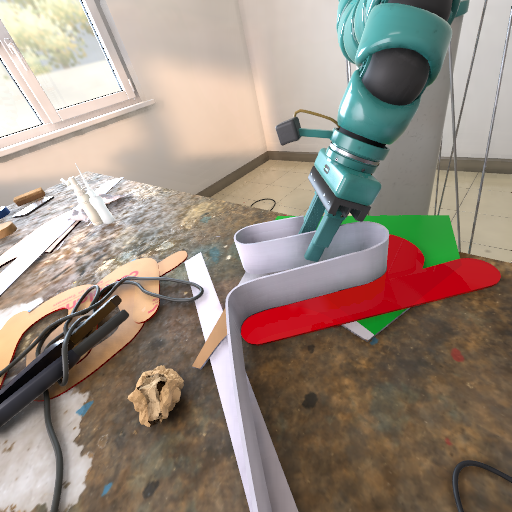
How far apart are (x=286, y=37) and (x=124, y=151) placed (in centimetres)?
165.6

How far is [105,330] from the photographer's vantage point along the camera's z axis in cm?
38.0

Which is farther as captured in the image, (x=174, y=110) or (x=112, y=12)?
(x=174, y=110)

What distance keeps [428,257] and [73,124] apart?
7.401 ft

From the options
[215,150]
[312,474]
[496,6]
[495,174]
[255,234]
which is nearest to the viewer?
[312,474]

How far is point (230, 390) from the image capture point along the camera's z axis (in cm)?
29.8

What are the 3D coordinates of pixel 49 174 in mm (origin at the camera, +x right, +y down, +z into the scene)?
(-1332, -526, 1738)

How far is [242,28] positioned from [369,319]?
3.057 metres

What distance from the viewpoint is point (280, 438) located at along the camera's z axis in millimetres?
253

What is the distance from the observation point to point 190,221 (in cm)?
65.5

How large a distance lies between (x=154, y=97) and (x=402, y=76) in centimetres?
229.7

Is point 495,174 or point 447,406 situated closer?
point 447,406

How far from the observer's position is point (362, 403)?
0.855ft

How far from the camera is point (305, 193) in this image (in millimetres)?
2298

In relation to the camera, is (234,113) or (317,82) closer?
(317,82)

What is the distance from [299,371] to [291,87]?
2.794 meters

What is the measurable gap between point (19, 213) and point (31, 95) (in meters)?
1.130

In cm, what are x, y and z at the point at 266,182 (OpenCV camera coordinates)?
(10.4, -73.0, 267.5)

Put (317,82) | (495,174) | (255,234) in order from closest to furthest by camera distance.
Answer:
(255,234), (495,174), (317,82)

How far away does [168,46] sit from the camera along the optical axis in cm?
205.0

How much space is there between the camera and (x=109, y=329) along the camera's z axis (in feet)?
1.257

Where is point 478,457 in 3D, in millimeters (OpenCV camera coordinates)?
(175, 159, 212)

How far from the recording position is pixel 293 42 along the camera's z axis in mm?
2262
